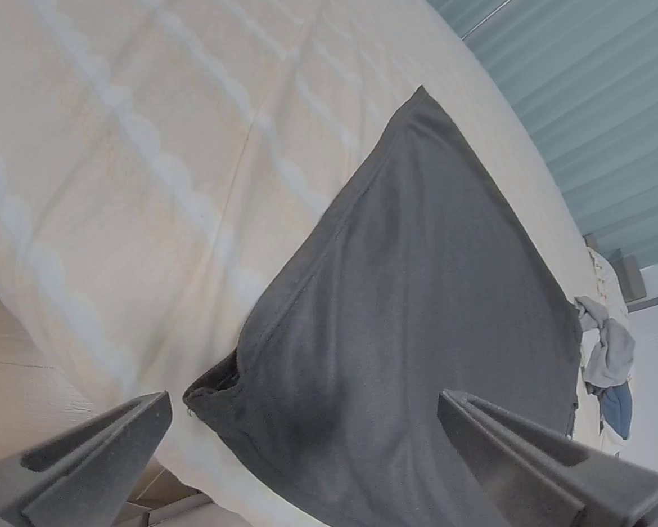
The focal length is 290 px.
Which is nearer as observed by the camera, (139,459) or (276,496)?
(139,459)

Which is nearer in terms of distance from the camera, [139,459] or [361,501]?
[139,459]

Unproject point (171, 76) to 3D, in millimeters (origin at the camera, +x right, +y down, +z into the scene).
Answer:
(-96, -117, 146)

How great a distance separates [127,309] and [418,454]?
190 mm

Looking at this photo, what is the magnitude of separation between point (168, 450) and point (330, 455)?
0.082 m

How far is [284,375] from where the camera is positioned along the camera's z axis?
5.35 inches

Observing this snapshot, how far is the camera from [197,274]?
0.129 metres

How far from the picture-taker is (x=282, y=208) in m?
0.171

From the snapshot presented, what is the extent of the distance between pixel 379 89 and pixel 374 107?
0.146ft

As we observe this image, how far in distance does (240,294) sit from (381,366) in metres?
0.094

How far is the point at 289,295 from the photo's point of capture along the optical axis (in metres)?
0.150

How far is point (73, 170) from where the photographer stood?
102 millimetres

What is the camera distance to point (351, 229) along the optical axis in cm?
19.2

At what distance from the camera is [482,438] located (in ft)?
0.227

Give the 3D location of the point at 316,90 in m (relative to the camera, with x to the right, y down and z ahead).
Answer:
(-0.008, -0.149, 0.228)

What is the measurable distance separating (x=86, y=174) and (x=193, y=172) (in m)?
0.054

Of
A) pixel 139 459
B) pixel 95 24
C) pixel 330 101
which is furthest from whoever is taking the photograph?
pixel 330 101

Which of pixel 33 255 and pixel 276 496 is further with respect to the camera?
pixel 276 496

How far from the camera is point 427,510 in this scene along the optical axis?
163mm

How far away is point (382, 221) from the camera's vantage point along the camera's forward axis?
8.38 inches

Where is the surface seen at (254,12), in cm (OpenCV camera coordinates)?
(-6.6, -23.9, 21.7)

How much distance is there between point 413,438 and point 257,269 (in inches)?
5.68

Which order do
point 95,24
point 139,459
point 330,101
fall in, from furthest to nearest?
point 330,101 > point 95,24 > point 139,459
